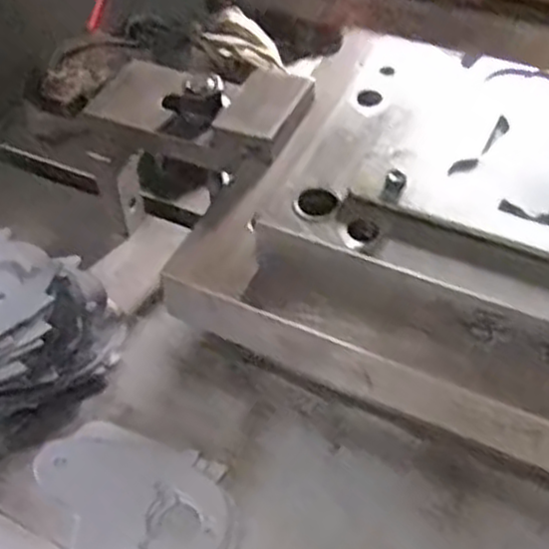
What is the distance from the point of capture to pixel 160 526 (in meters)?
0.557

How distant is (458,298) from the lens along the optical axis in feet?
1.538

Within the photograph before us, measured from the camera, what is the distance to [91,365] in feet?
2.070

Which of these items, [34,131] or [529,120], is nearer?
[529,120]

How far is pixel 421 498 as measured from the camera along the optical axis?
571 mm

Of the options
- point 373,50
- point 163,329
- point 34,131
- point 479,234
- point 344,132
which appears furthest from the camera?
point 34,131

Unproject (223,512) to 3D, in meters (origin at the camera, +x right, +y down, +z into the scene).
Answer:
(-0.037, 0.174, 0.567)

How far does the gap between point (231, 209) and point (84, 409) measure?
0.706 ft

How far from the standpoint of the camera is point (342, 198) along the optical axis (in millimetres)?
499

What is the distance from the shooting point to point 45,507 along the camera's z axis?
567 mm

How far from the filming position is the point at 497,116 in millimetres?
539

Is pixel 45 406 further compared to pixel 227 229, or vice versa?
pixel 45 406

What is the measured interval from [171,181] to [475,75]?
1.072 feet

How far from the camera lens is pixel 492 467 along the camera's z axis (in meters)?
0.582

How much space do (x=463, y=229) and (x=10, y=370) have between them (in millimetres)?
325

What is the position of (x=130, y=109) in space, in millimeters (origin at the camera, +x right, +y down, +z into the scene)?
(-128, -146, 680)

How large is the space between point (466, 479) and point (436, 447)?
0.103 feet

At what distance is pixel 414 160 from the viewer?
510 mm

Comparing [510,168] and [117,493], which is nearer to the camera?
[510,168]

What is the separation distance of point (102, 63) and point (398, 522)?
578mm

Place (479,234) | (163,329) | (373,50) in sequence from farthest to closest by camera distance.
(163,329) → (373,50) → (479,234)

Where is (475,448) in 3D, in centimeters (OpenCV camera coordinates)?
(15.1, 13.1, 59.2)

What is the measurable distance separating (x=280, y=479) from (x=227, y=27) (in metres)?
0.450
